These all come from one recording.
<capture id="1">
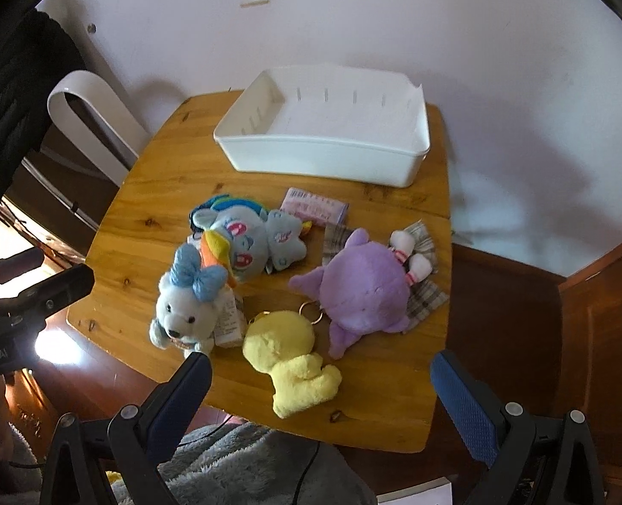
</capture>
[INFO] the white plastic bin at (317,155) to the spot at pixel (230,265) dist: 0.190 m
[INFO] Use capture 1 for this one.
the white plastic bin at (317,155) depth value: 0.350 m
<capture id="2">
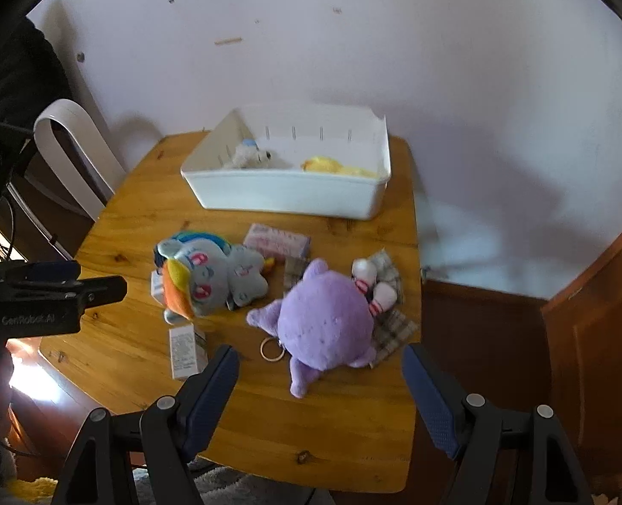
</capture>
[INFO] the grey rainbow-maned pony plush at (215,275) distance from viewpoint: 0.267 m
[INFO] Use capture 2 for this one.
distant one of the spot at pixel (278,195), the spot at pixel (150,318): The spot at pixel (278,195)
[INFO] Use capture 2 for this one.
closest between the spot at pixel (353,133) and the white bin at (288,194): The white bin at (288,194)
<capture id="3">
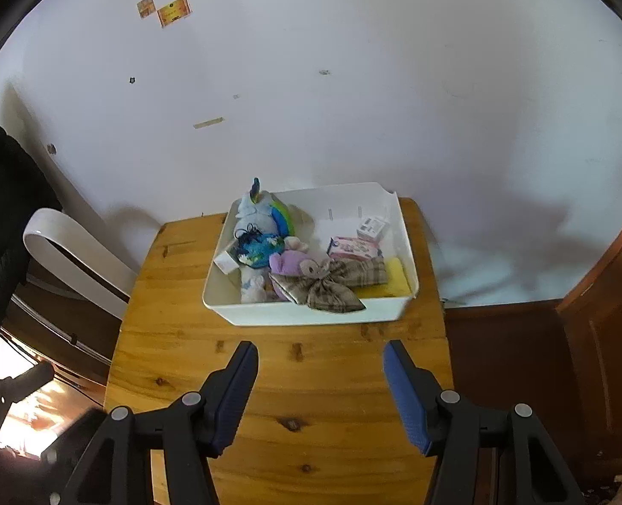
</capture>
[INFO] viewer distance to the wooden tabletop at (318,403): 0.336 m
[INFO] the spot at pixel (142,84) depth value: 0.359 m
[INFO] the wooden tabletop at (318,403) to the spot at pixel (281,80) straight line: 0.518 m
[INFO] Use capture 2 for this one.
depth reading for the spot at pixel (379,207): 0.366 m
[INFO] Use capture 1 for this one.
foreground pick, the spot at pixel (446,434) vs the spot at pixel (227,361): The spot at pixel (227,361)
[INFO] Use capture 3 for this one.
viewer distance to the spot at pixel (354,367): 0.360 m
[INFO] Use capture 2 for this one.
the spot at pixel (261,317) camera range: 0.245 m
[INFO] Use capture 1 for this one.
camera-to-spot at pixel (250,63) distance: 0.471 m
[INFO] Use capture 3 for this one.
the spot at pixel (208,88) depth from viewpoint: 0.387 m
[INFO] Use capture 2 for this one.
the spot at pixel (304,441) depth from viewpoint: 0.215 m
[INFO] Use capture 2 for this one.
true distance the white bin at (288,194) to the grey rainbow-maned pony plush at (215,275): 0.156 m
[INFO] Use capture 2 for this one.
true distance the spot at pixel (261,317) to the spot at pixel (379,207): 0.228 m
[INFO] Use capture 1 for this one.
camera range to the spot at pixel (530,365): 0.778 m
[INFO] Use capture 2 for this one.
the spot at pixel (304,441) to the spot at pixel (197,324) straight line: 0.181 m
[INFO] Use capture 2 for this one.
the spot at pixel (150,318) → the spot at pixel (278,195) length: 0.245 m
